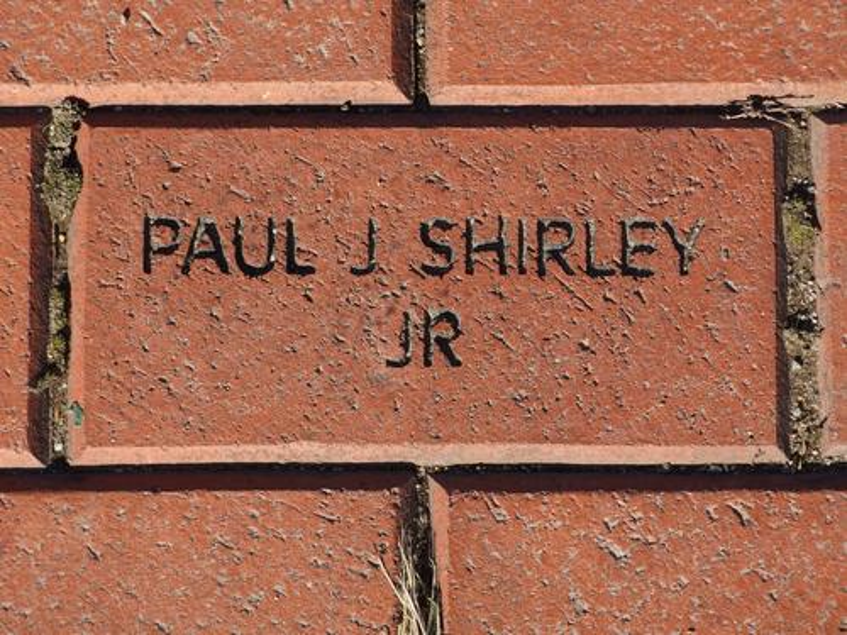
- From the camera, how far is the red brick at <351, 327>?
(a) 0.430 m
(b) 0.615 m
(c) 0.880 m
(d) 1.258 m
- (a)
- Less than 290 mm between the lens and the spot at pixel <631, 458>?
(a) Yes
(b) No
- (b)
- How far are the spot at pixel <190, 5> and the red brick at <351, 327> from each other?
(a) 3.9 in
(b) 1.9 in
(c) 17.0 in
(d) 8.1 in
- (a)
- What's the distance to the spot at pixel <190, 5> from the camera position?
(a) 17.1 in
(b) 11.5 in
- (a)
